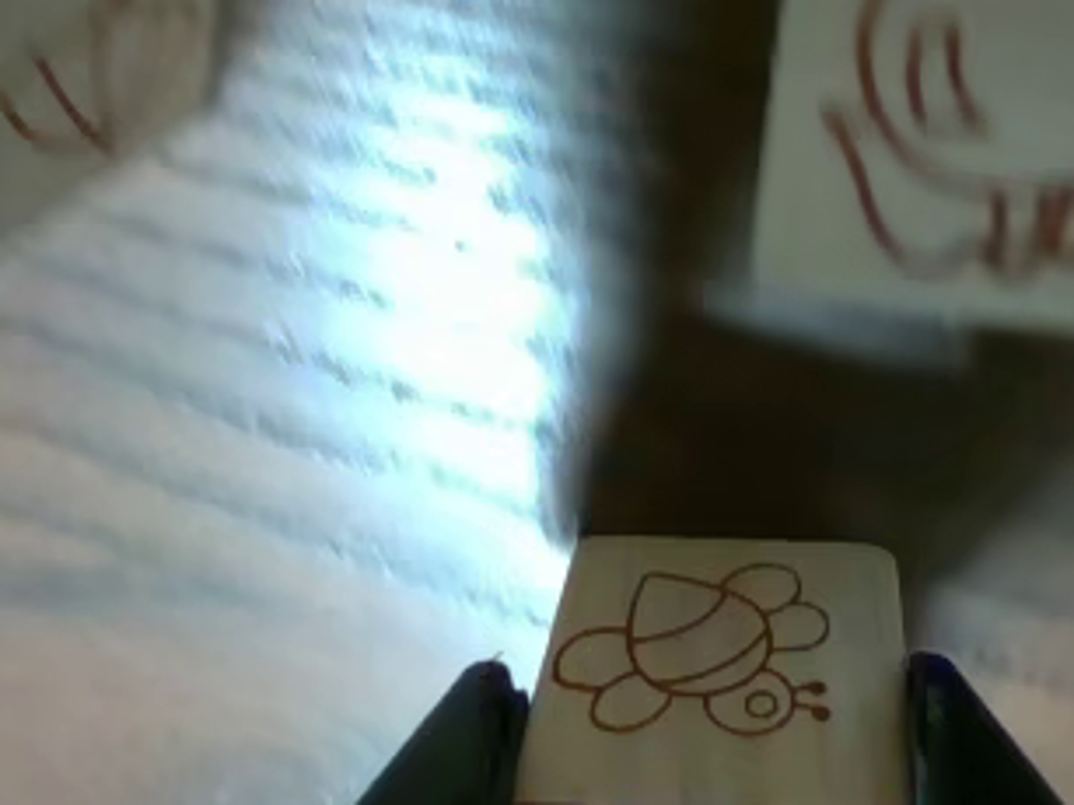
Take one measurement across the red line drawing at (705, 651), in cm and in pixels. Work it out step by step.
Real size ≈ 1.9 cm
Edge pixels: (557, 651), (795, 651)
Apparent size = 795 - 557 = 238 px
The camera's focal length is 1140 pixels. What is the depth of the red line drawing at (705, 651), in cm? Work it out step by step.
Distance = focal length · real size / apparent size = 1140 · 1.9 / 238 = 9.1 cm
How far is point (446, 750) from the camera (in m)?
0.076
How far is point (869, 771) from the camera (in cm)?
8.0
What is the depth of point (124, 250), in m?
0.095
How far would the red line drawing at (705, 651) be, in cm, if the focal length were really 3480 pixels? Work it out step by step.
Distance = focal length · real size / apparent size = 3480 · 1.9 / 238 = 27.8 cm
